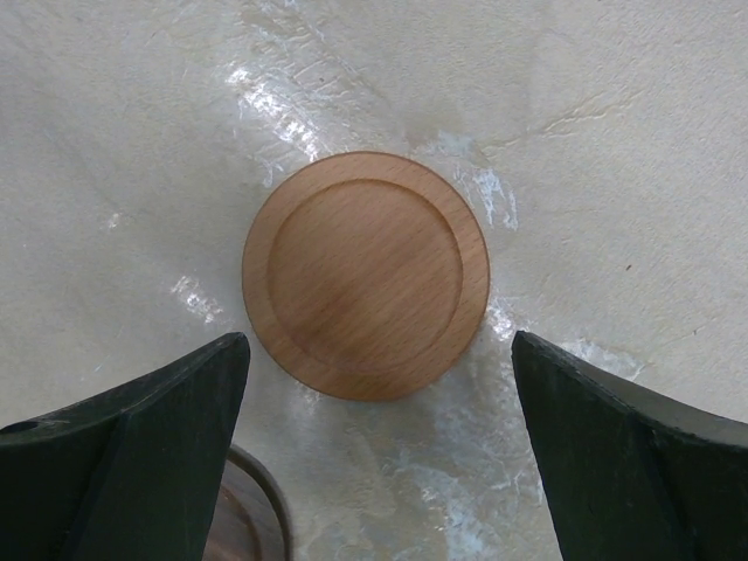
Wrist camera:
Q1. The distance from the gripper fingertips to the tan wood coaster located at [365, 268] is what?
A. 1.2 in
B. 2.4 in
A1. A

